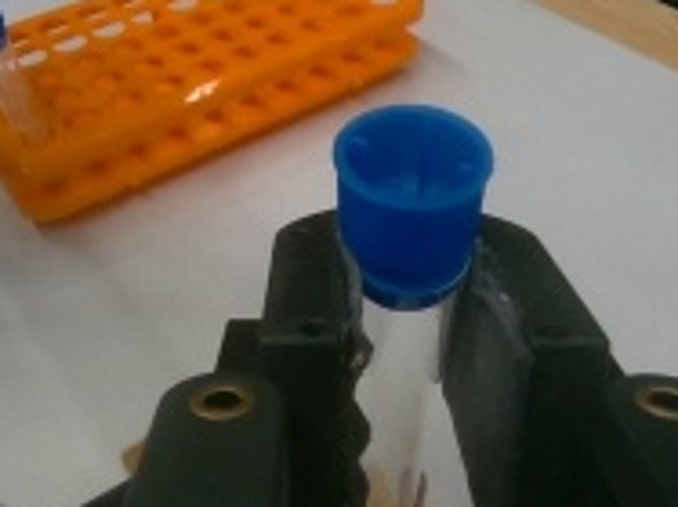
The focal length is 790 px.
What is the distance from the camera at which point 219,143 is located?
0.397m

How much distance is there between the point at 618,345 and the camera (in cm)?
32.0

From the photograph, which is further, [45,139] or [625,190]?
[625,190]

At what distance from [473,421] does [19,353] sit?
0.280m

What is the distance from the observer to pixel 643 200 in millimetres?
381

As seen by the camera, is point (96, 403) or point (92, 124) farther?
point (92, 124)

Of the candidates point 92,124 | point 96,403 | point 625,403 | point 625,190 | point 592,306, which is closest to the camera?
point 625,403

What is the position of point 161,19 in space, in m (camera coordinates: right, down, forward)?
(-0.096, -0.127, 0.423)

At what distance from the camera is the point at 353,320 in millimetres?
80

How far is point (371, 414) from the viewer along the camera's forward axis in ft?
0.296

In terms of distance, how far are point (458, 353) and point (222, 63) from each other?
327 mm

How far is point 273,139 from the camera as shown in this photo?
42.2 cm

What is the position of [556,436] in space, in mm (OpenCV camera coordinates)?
(21, 17, 76)

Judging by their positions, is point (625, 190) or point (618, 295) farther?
point (625, 190)

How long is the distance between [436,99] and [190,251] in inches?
6.75

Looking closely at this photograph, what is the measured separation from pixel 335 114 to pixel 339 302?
36.7 cm

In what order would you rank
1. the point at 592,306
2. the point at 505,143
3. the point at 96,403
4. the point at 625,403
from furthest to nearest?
the point at 505,143, the point at 592,306, the point at 96,403, the point at 625,403

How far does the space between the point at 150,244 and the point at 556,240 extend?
0.616 ft

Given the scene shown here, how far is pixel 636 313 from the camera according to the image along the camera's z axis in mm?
332

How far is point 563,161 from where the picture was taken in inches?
15.85

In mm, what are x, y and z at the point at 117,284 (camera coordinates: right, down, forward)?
(-99, 14, 351)

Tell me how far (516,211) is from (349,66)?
125mm

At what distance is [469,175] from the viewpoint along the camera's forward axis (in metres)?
0.069
